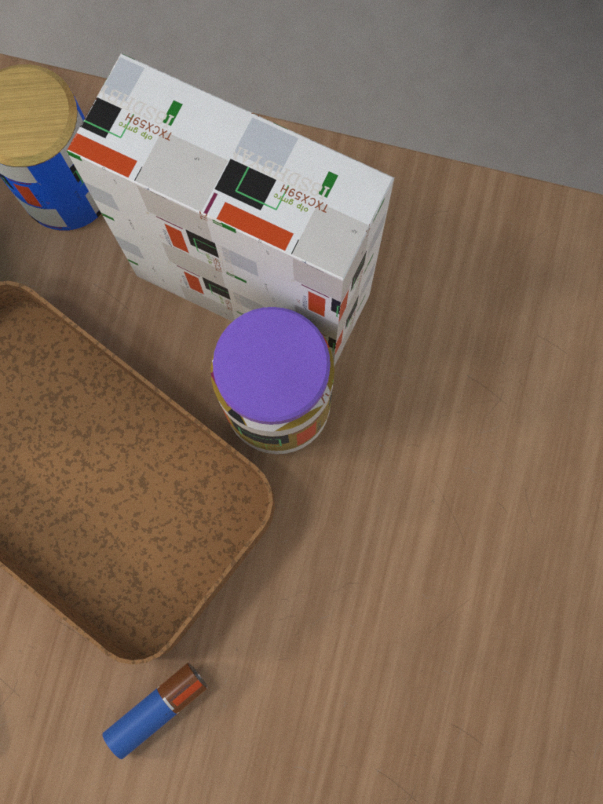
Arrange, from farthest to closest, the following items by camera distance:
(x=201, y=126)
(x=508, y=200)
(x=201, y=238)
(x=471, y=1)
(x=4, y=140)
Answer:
(x=471, y=1) > (x=508, y=200) > (x=4, y=140) > (x=201, y=238) > (x=201, y=126)

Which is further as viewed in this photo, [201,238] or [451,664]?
[451,664]

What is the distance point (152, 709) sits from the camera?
65.1 cm

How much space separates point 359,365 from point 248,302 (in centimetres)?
10.9

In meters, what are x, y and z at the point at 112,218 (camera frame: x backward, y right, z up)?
(-0.597, -0.110, 0.107)

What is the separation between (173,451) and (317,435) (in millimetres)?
99

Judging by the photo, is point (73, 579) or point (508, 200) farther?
point (508, 200)

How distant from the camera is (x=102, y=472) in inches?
27.28

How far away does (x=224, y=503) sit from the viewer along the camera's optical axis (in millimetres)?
689

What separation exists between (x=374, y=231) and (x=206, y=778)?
1.216ft

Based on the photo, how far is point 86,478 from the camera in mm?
692

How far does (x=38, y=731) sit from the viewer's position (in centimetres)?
66.9

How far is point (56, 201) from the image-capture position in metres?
0.67

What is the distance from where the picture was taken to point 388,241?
72.5 cm

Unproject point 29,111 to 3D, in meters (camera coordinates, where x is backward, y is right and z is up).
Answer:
(-0.613, -0.163, 0.174)

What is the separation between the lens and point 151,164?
0.51 m

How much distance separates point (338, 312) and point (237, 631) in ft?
0.79

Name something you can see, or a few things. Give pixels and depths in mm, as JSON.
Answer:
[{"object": "can", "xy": [42, 147], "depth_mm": 609}, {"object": "box", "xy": [230, 202], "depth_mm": 505}]
